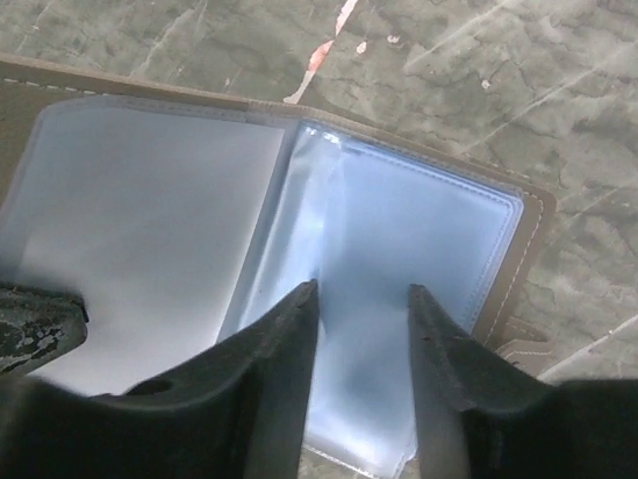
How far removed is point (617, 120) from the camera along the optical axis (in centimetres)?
13.4

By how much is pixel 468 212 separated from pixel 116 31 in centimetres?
11.2

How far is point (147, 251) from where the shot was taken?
125 millimetres

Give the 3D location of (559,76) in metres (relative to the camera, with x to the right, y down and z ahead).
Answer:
(0.068, -0.046, 0.133)

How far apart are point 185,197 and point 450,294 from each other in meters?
0.079

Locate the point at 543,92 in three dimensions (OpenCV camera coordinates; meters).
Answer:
(0.064, -0.042, 0.135)

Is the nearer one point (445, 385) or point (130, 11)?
point (445, 385)

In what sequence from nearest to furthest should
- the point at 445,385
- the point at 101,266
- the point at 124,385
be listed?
the point at 445,385
the point at 101,266
the point at 124,385

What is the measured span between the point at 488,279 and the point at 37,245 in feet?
0.380

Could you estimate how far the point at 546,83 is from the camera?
13.5cm

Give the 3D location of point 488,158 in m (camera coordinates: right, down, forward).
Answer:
(0.050, -0.024, 0.143)

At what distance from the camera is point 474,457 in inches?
1.92

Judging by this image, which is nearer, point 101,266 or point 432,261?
point 101,266

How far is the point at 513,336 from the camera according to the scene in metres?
0.158

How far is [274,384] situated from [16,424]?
63mm

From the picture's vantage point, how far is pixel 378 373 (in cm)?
15.8

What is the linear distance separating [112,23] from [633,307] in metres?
0.178

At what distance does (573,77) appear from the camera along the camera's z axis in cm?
13.3

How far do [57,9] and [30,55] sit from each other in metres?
0.016

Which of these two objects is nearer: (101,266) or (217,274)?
(101,266)

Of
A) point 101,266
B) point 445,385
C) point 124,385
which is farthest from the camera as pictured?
point 124,385

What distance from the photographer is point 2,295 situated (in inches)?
4.19

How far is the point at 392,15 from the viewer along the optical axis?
136 millimetres
